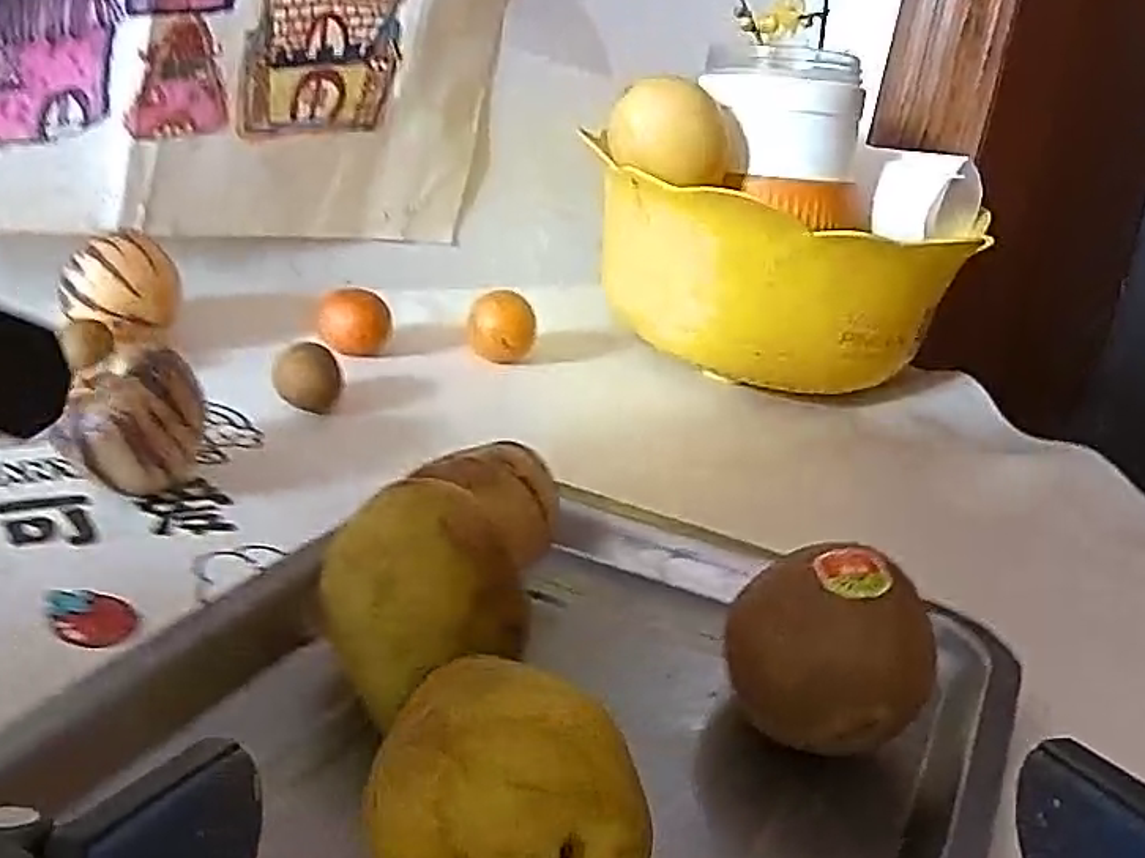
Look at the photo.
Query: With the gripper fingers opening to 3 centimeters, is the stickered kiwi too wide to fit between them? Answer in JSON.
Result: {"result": true}
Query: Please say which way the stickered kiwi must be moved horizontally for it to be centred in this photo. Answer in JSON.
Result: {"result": "left"}
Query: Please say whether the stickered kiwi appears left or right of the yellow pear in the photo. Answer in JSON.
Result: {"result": "right"}
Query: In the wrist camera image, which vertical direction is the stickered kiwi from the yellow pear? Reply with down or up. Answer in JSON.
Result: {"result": "up"}
